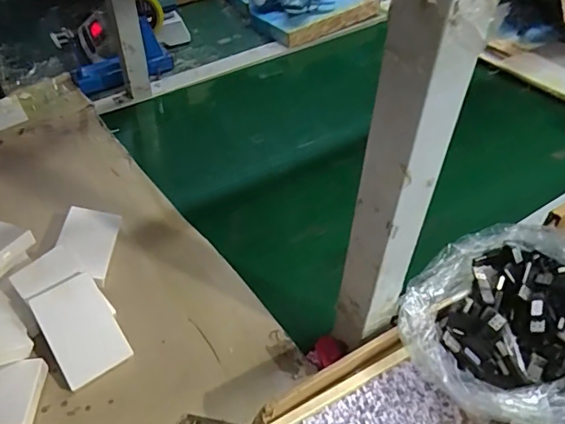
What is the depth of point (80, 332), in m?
0.53
